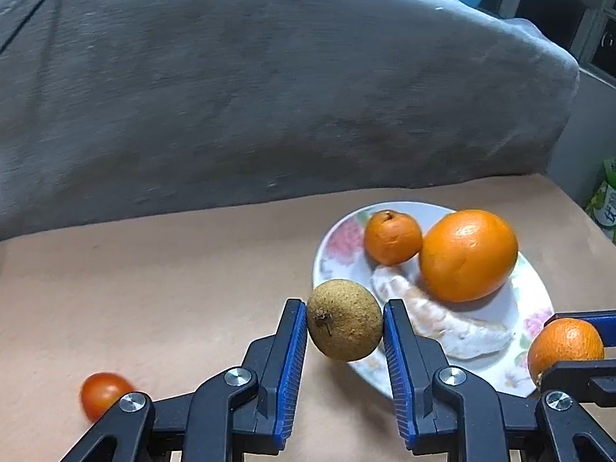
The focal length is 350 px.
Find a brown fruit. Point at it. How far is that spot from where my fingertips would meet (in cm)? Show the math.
Where the fingertips would meet: pixel (344, 310), depth ≈ 13.1 cm
Brown fruit: pixel (344, 319), depth ≈ 11.1 cm
Ahead = object depth - fingertip depth = 11.1 - 13.1 = -2.0 cm
Right of the fingertips ≈ 0.0 cm
Down from the fingertips ≈ -0.2 cm
Straight-line distance = √(ahead² + right² + down²) = √((-2.0)² + 0.0² + (-0.2)²) = 2.0 cm
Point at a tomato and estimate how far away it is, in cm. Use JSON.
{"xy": [103, 396], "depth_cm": 12.5}
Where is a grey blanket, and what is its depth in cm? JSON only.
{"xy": [236, 79], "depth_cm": 21.0}
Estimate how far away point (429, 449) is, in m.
0.067
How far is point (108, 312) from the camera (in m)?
0.182
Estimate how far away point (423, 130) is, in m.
0.316
